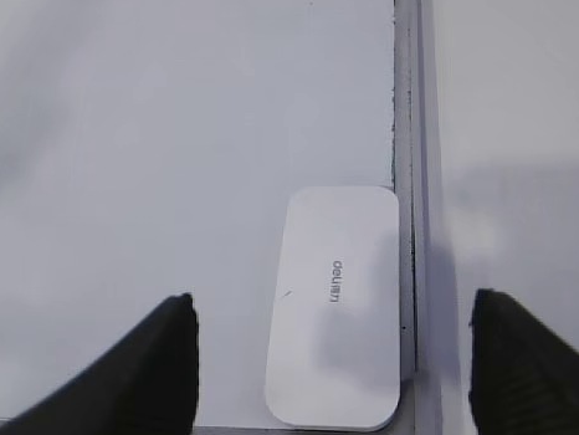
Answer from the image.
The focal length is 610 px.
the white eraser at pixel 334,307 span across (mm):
62
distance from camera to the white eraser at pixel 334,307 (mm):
299
